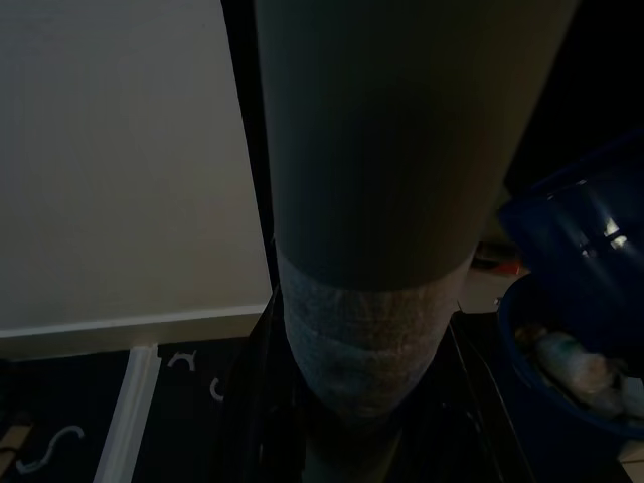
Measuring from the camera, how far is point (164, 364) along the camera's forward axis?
869 millimetres

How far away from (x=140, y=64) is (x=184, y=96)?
0.211 feet

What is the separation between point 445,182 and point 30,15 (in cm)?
61.5

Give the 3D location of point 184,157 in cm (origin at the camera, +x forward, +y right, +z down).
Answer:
(61.6, -21.5, -12.7)

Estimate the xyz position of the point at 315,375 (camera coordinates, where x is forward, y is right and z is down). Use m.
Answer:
(0.062, -0.002, 0.021)

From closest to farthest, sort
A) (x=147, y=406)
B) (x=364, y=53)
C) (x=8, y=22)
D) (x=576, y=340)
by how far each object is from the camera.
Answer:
(x=364, y=53)
(x=8, y=22)
(x=576, y=340)
(x=147, y=406)

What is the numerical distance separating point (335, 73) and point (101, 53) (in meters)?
0.59

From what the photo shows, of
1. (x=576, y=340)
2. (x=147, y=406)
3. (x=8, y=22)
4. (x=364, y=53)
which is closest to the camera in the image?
(x=364, y=53)

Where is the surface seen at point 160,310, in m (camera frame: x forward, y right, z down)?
(0.852, -0.349, 0.146)

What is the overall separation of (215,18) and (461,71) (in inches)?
21.22

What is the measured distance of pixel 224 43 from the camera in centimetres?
51.3

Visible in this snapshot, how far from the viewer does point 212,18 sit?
1.617ft

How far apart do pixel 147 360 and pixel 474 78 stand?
38.11 inches

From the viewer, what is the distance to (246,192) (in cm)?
66.9

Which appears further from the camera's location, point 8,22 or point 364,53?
point 8,22

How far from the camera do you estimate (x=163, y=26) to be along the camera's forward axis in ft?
1.62

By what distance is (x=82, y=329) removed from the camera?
854mm

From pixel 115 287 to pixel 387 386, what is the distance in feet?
2.80

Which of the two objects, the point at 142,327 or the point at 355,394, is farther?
the point at 142,327

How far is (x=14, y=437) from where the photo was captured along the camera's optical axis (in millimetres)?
777

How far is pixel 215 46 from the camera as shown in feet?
1.69

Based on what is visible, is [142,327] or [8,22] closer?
[8,22]

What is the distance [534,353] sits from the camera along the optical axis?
63.5 cm
